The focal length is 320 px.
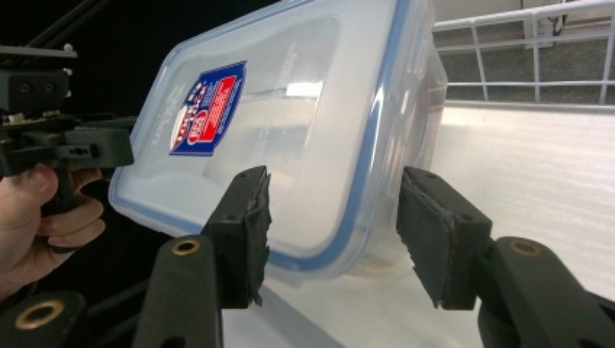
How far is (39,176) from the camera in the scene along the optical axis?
0.217 metres

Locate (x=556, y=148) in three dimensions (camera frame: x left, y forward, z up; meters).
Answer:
(-0.275, 0.346, 0.028)

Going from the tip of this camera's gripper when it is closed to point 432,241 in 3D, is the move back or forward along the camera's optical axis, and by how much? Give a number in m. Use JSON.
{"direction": "back", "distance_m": 0.035}

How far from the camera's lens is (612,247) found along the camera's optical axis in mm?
268

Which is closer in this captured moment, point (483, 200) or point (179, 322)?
point (179, 322)

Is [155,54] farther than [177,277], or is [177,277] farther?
[155,54]

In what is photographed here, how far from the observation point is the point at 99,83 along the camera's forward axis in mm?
1019

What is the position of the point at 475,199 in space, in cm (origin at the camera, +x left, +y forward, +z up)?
(-19.1, 35.7, -2.9)

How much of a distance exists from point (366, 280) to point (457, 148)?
209 mm

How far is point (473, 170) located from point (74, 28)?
3.635 ft

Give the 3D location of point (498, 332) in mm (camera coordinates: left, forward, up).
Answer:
(-37, 61, -31)

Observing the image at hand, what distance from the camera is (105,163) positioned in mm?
203

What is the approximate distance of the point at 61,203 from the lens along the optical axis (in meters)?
0.246

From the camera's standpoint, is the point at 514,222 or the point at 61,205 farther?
the point at 514,222

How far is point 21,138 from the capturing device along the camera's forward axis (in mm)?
220

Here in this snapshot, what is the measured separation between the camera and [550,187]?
32.5 centimetres

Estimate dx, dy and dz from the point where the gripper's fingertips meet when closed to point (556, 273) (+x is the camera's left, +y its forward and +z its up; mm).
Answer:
(-37, -55, -12)

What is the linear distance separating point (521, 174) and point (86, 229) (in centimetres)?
43.4

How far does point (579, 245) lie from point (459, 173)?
138 mm

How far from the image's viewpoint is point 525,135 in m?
0.373

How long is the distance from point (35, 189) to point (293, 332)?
29.2 cm

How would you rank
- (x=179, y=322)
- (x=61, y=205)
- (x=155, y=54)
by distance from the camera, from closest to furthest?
(x=179, y=322), (x=61, y=205), (x=155, y=54)

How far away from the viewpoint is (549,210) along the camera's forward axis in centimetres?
31.2

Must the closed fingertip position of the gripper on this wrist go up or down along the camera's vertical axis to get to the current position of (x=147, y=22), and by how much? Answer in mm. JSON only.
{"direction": "up", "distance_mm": 515}

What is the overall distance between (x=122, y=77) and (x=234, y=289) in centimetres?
121.1

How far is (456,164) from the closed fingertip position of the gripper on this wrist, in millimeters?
337

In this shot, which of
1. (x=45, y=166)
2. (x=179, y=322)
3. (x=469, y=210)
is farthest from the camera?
(x=45, y=166)
